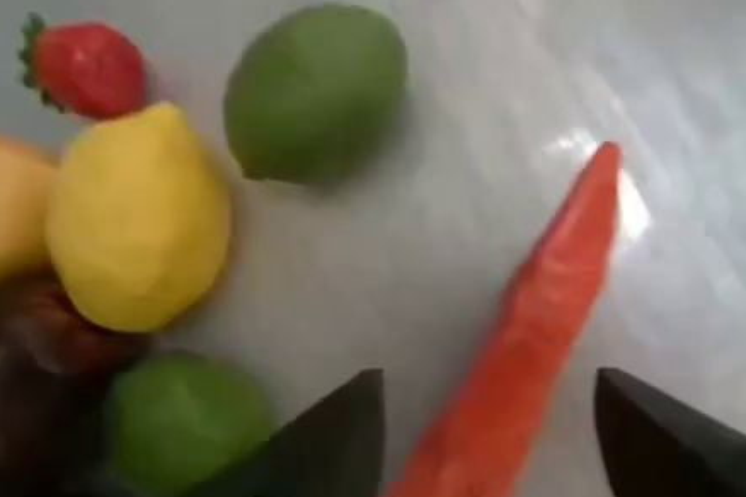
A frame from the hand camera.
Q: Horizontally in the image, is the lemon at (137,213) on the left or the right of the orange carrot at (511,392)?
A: left
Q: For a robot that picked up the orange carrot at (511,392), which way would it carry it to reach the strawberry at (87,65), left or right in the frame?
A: left
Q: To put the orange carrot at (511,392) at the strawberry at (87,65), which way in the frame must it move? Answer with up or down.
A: up
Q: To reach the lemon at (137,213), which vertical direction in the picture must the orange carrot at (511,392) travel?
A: up
